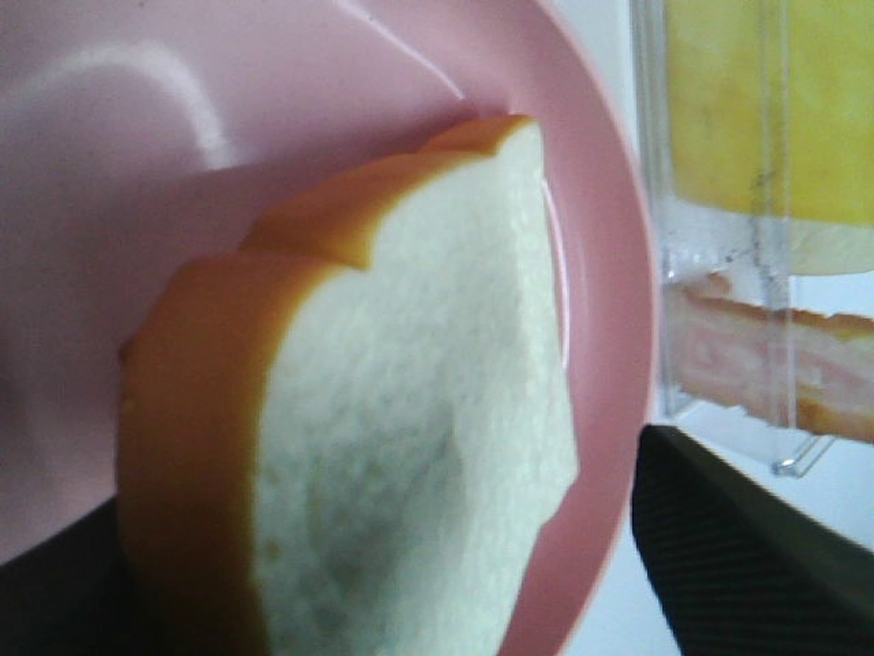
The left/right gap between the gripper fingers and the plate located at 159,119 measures 5.2 centimetres left.
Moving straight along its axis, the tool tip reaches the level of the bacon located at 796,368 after 10.0 centimetres.
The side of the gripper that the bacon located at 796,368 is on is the right.
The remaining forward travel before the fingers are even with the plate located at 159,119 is 3.2 centimetres.
